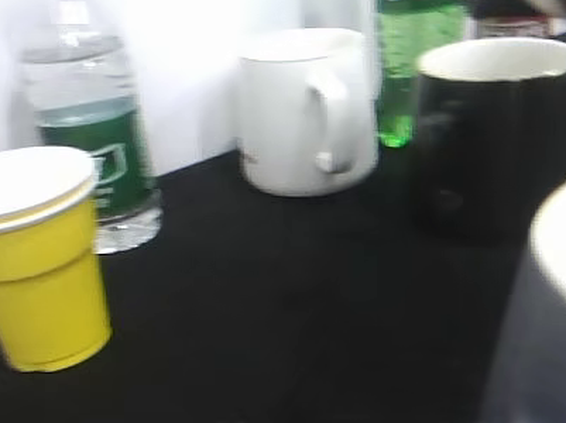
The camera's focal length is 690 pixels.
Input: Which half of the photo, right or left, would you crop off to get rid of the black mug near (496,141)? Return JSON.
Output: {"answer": "right"}
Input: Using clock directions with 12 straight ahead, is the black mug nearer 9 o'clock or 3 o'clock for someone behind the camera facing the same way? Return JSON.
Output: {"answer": "3 o'clock"}
